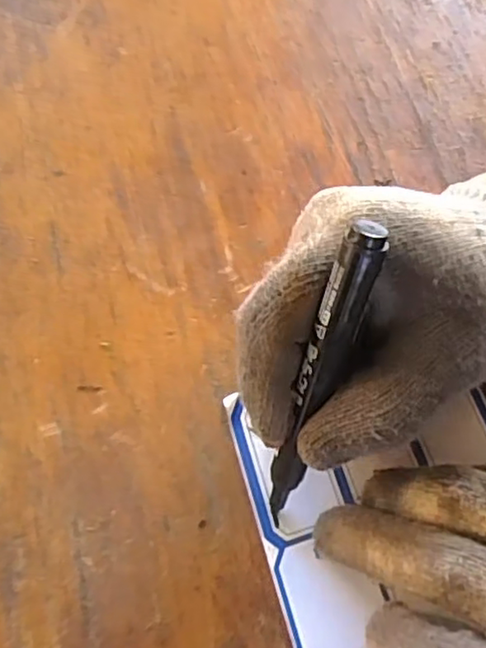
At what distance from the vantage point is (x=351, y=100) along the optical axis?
0.367 m

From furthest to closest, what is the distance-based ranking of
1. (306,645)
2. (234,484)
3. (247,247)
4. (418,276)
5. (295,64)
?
(295,64), (247,247), (234,484), (306,645), (418,276)

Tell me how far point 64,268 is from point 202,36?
176mm

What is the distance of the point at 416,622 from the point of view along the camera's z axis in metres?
0.226

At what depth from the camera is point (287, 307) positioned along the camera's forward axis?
22.0 centimetres

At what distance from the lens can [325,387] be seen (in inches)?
9.09

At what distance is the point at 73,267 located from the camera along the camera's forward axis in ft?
1.075

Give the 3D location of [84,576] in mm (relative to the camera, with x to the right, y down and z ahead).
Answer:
(-64, 103, 273)

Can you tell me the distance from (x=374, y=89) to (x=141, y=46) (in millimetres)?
147

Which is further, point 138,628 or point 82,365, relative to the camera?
point 82,365

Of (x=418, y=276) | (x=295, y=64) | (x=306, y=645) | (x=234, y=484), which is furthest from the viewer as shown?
(x=295, y=64)

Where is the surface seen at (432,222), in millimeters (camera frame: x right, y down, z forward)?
(70, -38, 224)

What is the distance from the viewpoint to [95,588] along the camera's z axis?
271 millimetres

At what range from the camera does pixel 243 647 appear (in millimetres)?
262

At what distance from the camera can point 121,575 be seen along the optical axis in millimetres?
273

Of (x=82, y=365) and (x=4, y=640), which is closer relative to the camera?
(x=4, y=640)

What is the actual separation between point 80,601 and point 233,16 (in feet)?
1.117

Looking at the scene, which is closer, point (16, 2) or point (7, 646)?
point (7, 646)

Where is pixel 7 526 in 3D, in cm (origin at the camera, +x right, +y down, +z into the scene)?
(-9.8, 8.4, 28.0)

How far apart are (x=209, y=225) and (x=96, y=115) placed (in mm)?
100

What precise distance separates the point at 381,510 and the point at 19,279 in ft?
0.678

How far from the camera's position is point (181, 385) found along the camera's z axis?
30.2 centimetres

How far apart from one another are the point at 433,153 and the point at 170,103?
0.515ft
